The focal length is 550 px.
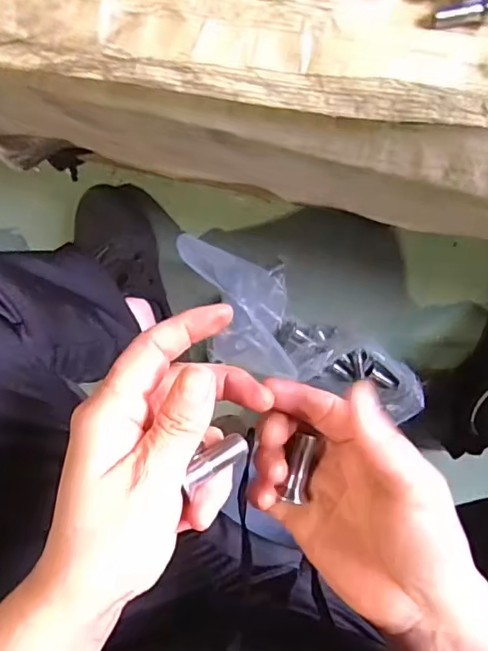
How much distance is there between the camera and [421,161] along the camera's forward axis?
0.376 metres

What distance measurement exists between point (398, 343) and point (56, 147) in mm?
476

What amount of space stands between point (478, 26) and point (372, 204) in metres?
0.239

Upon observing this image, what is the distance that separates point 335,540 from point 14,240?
56.7cm

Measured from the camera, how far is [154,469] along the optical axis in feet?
0.697

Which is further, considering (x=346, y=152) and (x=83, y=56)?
(x=346, y=152)

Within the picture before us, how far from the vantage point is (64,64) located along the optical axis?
34.7 cm

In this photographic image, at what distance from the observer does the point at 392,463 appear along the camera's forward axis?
237mm

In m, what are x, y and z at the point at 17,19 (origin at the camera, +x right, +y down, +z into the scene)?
(-0.140, -0.189, 0.342)

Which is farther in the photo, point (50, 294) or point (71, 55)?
point (50, 294)

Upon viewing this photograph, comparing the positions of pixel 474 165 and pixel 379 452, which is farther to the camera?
pixel 474 165

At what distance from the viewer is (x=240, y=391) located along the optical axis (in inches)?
10.00

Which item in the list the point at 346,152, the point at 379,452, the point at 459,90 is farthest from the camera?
the point at 346,152

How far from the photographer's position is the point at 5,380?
295 millimetres

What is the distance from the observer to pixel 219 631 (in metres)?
0.327

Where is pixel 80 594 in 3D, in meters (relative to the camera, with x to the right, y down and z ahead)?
(-0.062, 0.103, 0.206)

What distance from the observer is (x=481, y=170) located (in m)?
0.377

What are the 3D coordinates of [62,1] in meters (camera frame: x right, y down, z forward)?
(-0.112, -0.200, 0.342)

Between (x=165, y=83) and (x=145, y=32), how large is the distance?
0.034m

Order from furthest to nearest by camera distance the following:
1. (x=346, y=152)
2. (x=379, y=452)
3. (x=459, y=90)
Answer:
(x=346, y=152), (x=459, y=90), (x=379, y=452)

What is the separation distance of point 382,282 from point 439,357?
0.386 feet

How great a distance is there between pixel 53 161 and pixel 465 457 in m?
0.569

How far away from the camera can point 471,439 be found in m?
0.564
